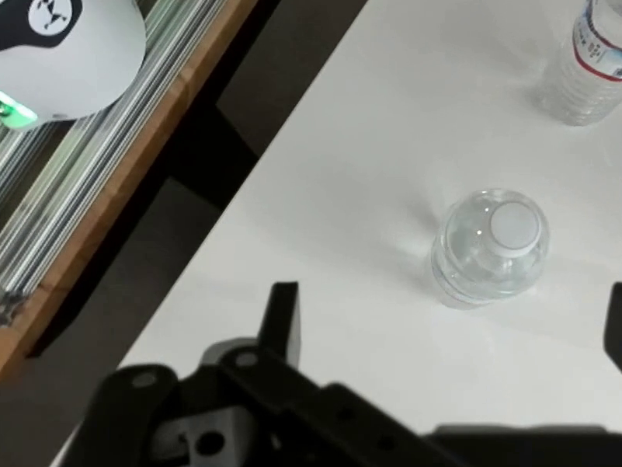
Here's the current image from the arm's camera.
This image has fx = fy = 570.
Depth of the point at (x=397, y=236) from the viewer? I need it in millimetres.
476 mm

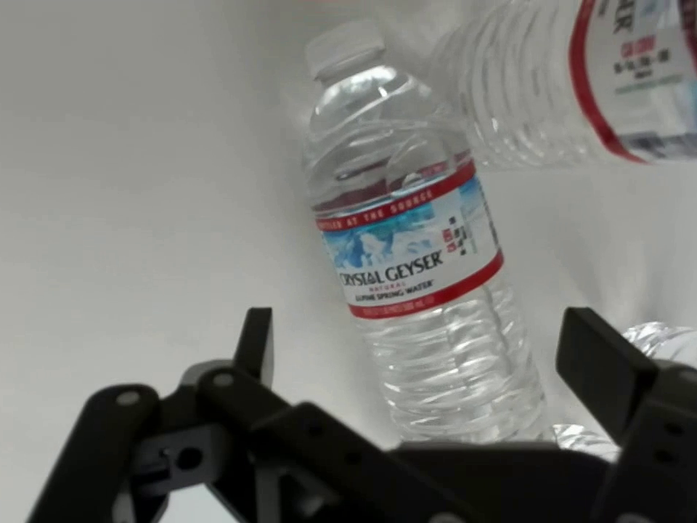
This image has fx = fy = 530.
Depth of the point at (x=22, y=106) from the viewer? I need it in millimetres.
189 mm

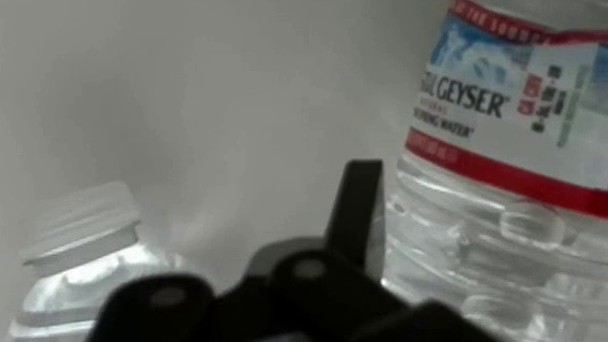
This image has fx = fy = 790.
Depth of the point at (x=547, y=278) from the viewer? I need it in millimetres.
166 mm

